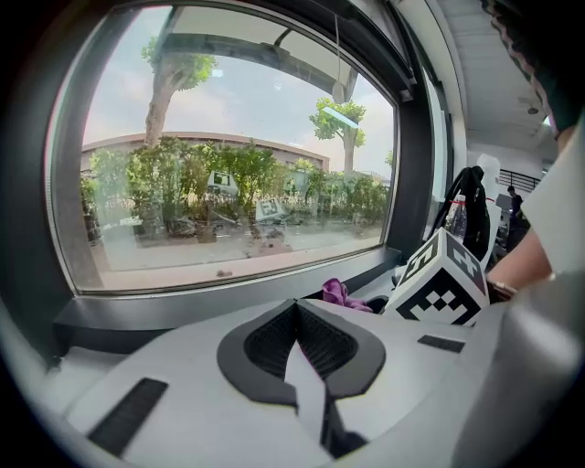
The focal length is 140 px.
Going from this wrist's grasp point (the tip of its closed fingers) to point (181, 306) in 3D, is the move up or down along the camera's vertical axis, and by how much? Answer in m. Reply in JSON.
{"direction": "down", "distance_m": 0.050}

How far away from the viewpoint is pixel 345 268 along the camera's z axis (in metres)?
0.301

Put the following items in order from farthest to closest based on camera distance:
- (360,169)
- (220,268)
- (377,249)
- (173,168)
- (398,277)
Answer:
(377,249) > (360,169) > (220,268) > (173,168) > (398,277)

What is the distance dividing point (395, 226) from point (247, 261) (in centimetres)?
50.5

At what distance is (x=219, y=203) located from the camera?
200 mm

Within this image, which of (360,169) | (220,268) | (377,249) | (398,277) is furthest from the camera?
(377,249)

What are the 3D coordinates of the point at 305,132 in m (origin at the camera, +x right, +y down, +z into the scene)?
(0.024, -0.197, 0.238)

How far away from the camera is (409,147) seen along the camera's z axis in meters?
0.352

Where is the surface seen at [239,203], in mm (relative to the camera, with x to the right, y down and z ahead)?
(-87, -48, 215)

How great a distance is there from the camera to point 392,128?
37.5 cm

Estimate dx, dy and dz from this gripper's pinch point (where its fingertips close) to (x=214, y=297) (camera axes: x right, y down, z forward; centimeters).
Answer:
(-12.6, 4.4, 6.9)

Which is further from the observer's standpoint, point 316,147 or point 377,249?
point 377,249

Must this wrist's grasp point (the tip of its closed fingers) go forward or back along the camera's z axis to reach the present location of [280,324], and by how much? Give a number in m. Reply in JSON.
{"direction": "back", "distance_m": 0.029}

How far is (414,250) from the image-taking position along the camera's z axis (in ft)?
1.244

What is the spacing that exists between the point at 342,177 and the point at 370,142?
0.579ft

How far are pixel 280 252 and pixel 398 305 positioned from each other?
0.218 metres

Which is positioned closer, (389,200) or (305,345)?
(305,345)

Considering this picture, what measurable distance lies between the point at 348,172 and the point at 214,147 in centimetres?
29.6

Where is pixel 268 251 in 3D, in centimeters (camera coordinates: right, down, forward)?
(-4.8, 3.7, 26.0)

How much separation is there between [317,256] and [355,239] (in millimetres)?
149

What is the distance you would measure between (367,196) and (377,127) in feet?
0.777

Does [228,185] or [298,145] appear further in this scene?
[298,145]

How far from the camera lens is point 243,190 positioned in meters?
0.212

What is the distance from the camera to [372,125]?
1.063 feet

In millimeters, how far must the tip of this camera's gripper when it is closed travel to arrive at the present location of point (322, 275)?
168

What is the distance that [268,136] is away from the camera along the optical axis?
20.8 cm

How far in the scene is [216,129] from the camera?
0.543 feet
